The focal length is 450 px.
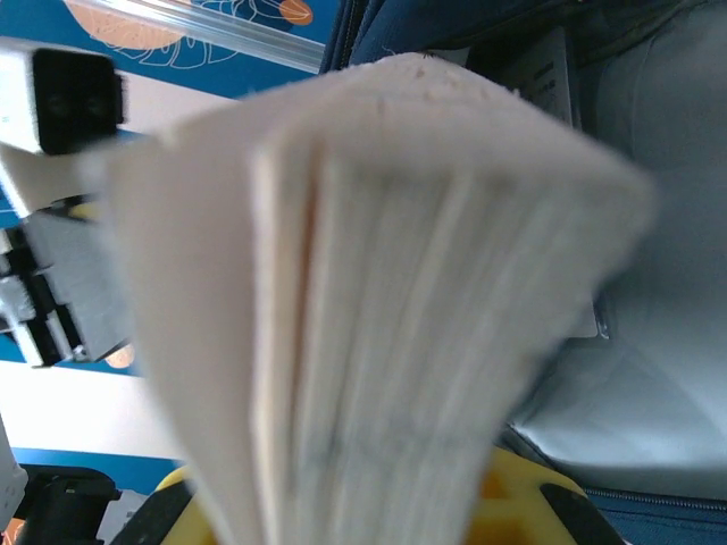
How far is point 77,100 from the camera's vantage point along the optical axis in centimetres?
19.3

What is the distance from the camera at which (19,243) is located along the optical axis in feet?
0.595

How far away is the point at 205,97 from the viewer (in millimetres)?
813

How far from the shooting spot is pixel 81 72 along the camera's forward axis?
0.192 m

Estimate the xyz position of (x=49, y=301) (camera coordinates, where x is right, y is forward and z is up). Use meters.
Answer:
(-0.126, 0.178, -0.012)

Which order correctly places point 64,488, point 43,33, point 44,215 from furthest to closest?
point 43,33, point 64,488, point 44,215

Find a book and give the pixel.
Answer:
[385, 318]

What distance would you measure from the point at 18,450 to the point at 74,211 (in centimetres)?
70.9

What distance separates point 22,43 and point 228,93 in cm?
69.9

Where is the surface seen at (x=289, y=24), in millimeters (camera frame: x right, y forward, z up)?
(-132, 811, 455)

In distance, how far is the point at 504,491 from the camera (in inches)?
2.41

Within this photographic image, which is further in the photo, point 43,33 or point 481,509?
point 43,33

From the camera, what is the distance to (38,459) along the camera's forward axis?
68.2cm

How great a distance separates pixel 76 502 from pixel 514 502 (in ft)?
1.551

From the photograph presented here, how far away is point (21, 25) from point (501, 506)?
0.992m

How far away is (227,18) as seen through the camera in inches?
31.68

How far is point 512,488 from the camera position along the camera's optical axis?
0.062 metres

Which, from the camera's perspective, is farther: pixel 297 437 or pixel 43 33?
pixel 43 33
